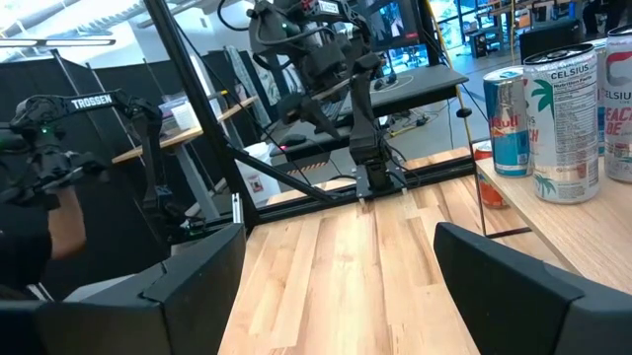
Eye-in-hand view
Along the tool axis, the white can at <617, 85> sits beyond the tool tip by 22 cm.
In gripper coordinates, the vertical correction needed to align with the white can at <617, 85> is 3 cm up.
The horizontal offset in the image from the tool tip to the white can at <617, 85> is 28 cm right.
